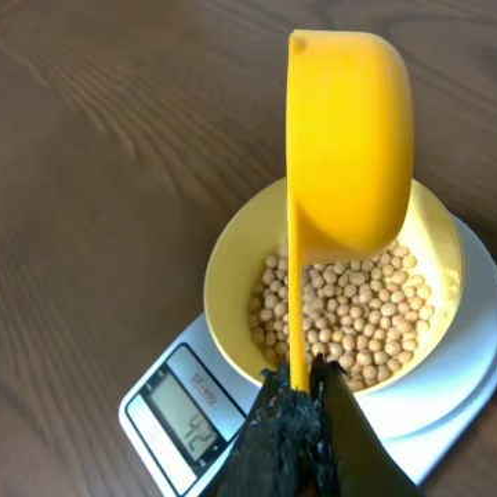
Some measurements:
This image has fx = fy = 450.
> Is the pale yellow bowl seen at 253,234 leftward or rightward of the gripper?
Left.
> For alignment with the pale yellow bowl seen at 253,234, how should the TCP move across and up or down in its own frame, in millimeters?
Left 20 millimeters, then down 23 millimeters.
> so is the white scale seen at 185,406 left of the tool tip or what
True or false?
True.
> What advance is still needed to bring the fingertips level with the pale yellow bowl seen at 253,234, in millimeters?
Roughly 149 millimeters.
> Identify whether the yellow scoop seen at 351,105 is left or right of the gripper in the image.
Right.
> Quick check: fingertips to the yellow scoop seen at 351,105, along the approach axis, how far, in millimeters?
Roughly 34 millimeters.
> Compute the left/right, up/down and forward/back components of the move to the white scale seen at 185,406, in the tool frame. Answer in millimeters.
Left 60 millimeters, then down 118 millimeters, then forward 121 millimeters.
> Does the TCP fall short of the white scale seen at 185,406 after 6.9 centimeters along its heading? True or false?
True.
